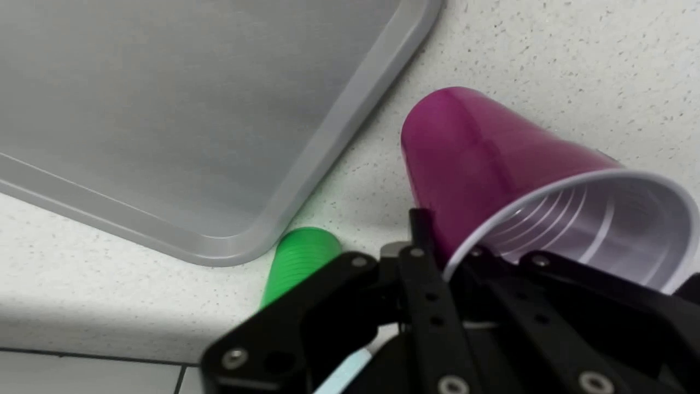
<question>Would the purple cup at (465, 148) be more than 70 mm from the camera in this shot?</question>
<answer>yes</answer>
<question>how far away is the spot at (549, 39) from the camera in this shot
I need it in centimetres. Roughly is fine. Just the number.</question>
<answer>27</answer>
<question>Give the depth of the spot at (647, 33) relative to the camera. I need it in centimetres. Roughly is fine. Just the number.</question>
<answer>27</answer>
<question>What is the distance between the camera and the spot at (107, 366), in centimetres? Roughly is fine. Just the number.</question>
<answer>41</answer>
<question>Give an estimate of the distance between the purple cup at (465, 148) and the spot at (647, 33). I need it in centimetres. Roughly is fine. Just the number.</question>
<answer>21</answer>
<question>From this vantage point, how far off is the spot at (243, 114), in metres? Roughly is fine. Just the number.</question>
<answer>0.28</answer>
